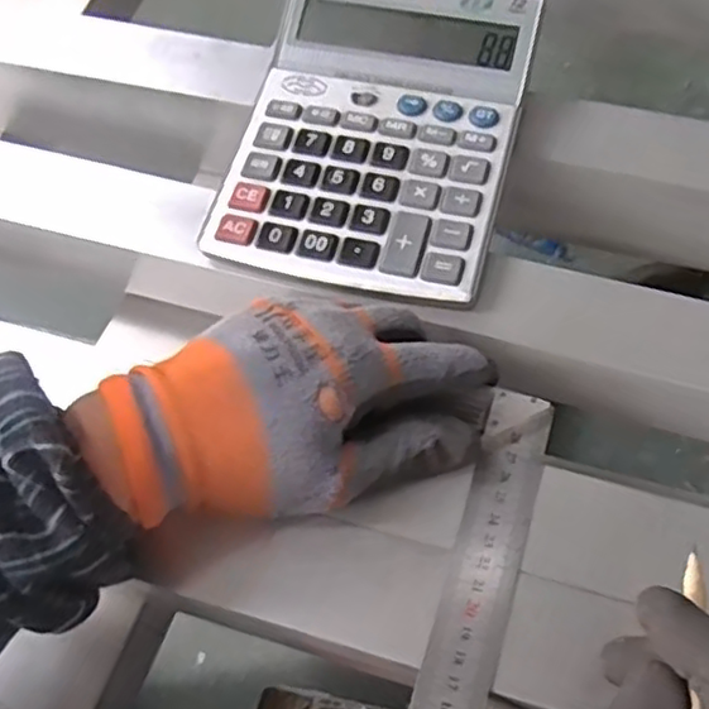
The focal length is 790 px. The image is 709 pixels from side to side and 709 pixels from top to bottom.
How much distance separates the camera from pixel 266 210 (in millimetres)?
416

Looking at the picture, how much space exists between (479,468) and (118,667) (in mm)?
208

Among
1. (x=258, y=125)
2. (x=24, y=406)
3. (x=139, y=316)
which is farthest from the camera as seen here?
(x=139, y=316)

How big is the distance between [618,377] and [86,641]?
29.8 centimetres

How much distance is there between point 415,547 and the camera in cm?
34.0

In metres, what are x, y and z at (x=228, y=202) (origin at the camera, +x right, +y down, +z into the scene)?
(-0.066, -0.080, 0.422)

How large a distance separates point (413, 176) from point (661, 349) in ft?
0.508

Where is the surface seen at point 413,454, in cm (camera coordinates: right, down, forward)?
(2.5, 4.3, 33.5)

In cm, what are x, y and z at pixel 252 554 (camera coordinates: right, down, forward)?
(-4.4, 8.7, 34.3)

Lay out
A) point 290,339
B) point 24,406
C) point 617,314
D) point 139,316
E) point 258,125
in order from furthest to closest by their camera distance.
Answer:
point 139,316 → point 258,125 → point 617,314 → point 290,339 → point 24,406

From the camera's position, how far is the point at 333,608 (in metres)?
0.336

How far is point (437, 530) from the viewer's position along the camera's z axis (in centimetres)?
34.3

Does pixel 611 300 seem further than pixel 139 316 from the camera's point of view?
No

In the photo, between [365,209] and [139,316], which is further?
[139,316]

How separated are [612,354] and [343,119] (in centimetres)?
19.1

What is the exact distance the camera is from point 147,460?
1.017 ft

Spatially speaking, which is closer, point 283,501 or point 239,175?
point 283,501

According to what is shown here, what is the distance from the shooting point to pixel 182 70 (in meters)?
0.696

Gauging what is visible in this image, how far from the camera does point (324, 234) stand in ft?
1.331

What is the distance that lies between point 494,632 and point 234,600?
11.0 cm

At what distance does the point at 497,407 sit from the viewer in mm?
360

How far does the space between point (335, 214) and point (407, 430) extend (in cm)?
13.2

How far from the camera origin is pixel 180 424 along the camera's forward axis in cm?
31.3
